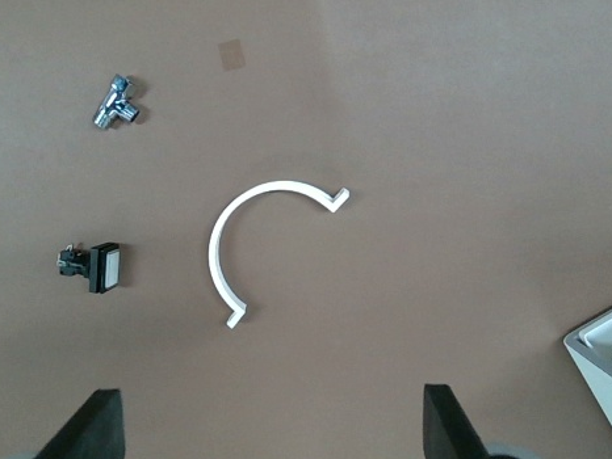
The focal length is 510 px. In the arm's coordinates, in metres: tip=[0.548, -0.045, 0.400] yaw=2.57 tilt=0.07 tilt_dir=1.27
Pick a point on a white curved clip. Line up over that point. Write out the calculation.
White curved clip: at (293, 186)
Where the gripper would land: (291, 206)
Gap right in the picture ≈ 0.002 m
Gap up in the picture ≈ 0.023 m
Picture right, in the arm's axes = (cos(yaw), sin(yaw)) = (cos(2.57), sin(2.57)) = (-0.841, 0.541)
Picture up, in the arm's axes = (-sin(yaw), cos(yaw)) = (-0.541, -0.841)
Move = gap right * picture right + gap up * picture up = 0.002 * (-0.841, 0.541) + 0.023 * (-0.541, -0.841) = (-0.014, -0.018) m
Target = tip + move = (0.548, -0.045) + (-0.014, -0.018) = (0.534, -0.063) m
Length of the move = sqrt((-0.014)^2 + (-0.018)^2) = 0.023 m
Lined up before moving (within 0.02 m)? 0.023 >= 0.02, so no
